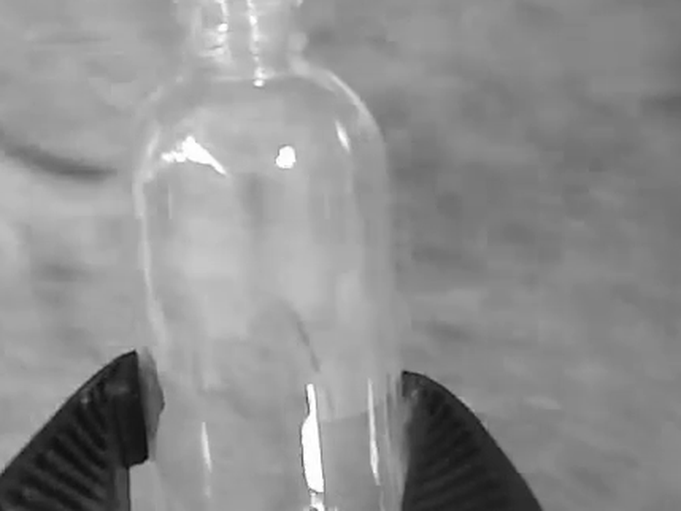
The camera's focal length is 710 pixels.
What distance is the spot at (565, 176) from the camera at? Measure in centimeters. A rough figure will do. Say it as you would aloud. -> seventeen centimetres
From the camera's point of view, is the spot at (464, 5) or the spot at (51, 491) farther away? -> the spot at (464, 5)
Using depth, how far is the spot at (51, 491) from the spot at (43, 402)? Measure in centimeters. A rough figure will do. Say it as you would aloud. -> ten centimetres
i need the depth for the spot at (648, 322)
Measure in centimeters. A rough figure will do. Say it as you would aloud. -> eighteen centimetres
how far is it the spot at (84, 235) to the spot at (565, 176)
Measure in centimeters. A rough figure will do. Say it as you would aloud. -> twelve centimetres
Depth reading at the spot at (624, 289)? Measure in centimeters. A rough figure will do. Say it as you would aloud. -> eighteen centimetres
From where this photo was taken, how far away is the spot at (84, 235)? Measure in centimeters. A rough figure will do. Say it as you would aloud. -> seventeen centimetres
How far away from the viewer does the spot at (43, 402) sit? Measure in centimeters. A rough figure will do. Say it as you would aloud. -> eighteen centimetres
